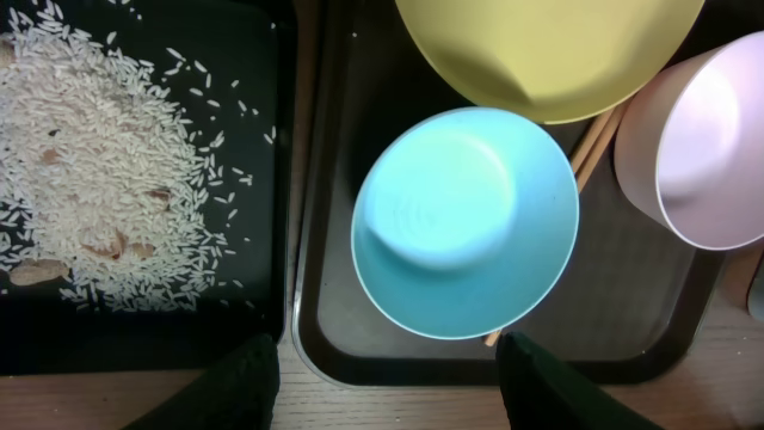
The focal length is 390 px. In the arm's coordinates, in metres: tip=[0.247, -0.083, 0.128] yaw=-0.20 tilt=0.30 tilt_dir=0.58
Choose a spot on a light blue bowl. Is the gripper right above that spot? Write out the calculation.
Light blue bowl: at (466, 215)
Spot straight below the gripper: (332, 216)
Gap right in the picture ≈ 0.081 m
Gap up in the picture ≈ -0.002 m
Picture right, in the arm's axes = (cos(yaw), sin(yaw)) = (cos(-0.20), sin(-0.20)) = (0.980, -0.199)
Picture up, in the arm's axes = (-sin(yaw), cos(yaw)) = (0.199, 0.980)
Move = gap right × picture right + gap up × picture up = 0.081 × (0.980, -0.199) + (-0.002) × (0.199, 0.980) = (0.079, -0.018) m
New position = tip + move = (0.247, -0.083) + (0.079, -0.018) = (0.326, -0.101) m
Length of the move = √(0.079² + (-0.018)²) = 0.081 m
Lined up (within 0.02 m)? 0.081 ≥ 0.02, so no
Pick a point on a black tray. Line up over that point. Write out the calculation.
Black tray: at (56, 341)
Spot straight below the gripper: (332, 216)
Gap right in the picture ≈ -0.148 m
Gap up in the picture ≈ -0.061 m
Picture right, in the arm's axes = (cos(yaw), sin(yaw)) = (cos(-0.20), sin(-0.20)) = (0.980, -0.199)
Picture up, in the arm's axes = (-sin(yaw), cos(yaw)) = (0.199, 0.980)
Move = gap right × picture right + gap up × picture up = -0.148 × (0.980, -0.199) + (-0.061) × (0.199, 0.980) = (-0.157, -0.030) m
New position = tip + move = (0.247, -0.083) + (-0.157, -0.030) = (0.090, -0.113) m
Length of the move = √((-0.157)² + (-0.030)²) = 0.160 m
Lined up before the move (within 0.02 m)? 0.160 ≥ 0.02, so no
